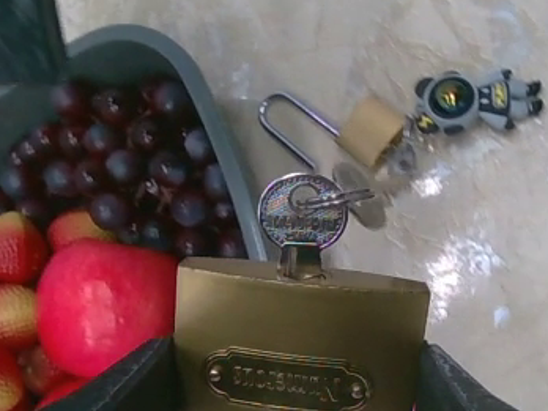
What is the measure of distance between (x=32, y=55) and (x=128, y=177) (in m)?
0.190

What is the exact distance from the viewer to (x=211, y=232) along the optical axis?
0.319 metres

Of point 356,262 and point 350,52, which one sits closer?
point 356,262

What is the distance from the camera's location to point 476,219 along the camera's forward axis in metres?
0.290

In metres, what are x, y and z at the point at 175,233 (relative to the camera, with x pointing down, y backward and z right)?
(0.015, -0.318, -0.050)

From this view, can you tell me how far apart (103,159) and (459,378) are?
25.3 cm

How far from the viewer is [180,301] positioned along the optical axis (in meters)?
0.138

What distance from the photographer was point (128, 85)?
33.6cm

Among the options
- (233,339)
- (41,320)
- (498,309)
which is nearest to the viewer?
(233,339)

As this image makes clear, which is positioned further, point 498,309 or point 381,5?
point 381,5

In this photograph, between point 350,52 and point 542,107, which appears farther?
point 350,52

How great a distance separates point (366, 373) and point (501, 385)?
6.77 inches

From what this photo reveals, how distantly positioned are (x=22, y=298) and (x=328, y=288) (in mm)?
240

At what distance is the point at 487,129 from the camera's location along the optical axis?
11.62 inches

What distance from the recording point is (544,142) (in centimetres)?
28.2

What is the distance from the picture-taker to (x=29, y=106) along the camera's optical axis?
361mm

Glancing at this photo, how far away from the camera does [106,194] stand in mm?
318

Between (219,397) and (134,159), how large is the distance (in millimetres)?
199

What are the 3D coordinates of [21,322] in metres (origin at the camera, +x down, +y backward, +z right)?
(0.059, -0.317, -0.127)

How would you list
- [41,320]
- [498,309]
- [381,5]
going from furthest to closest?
[381,5] > [41,320] > [498,309]

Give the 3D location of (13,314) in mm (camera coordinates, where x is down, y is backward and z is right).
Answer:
(55, -317, -131)

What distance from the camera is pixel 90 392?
0.109m

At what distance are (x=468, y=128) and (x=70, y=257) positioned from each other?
0.661 feet
